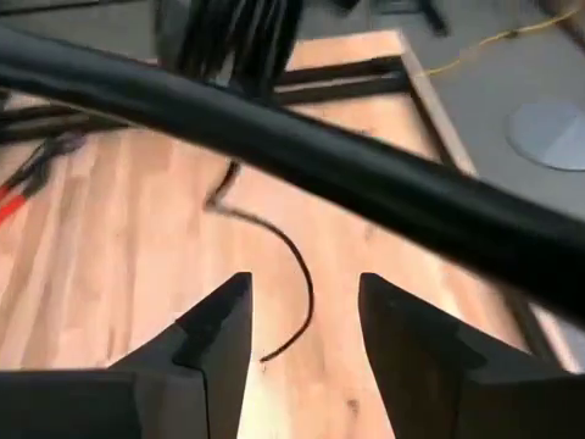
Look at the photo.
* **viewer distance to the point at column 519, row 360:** 6.3 centimeters
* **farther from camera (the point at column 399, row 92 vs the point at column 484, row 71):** The point at column 484, row 71
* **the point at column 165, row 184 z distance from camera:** 58.9 centimeters
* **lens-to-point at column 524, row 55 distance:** 199.6 centimeters
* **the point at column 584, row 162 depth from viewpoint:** 158.6 centimeters
